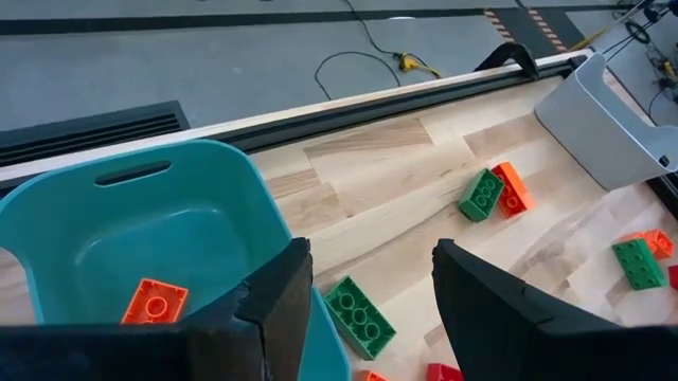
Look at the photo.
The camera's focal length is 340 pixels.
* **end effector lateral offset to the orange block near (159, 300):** 5 inches left
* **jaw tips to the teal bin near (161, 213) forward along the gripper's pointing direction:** 6 inches
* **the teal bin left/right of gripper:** Left
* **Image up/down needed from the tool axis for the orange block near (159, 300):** Down
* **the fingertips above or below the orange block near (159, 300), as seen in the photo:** Above
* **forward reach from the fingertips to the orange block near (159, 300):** 4 inches
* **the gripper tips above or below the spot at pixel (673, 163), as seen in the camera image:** Below
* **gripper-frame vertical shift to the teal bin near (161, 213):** 2 inches down
